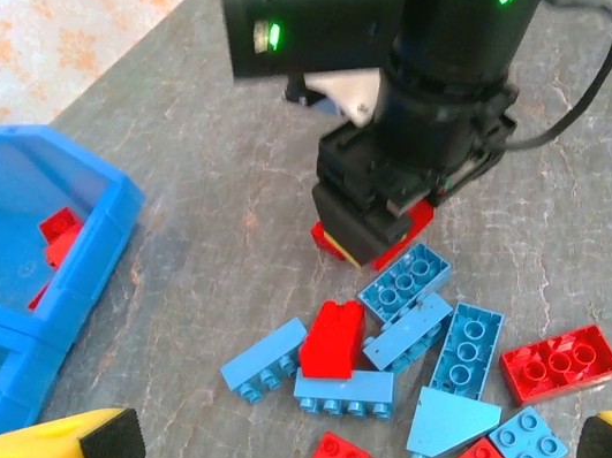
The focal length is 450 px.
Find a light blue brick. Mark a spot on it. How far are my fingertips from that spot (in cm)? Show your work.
Where the fingertips would meet: at (360, 431), depth ≈ 9.4 cm
Light blue brick: at (257, 372), depth ≈ 30.2 cm
Forward = object depth − fingertip depth = 30.2 − 9.4 = 20.8 cm
Right of the fingertips ≈ -6.6 cm
Down from the fingertips ≈ 3.8 cm
Total distance = √(forward² + right² + down²) = √(20.8² + (-6.6)² + 3.8²) = 22.2 cm
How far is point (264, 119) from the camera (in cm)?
48.3
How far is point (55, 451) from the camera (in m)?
0.070
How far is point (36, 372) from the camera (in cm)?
32.3
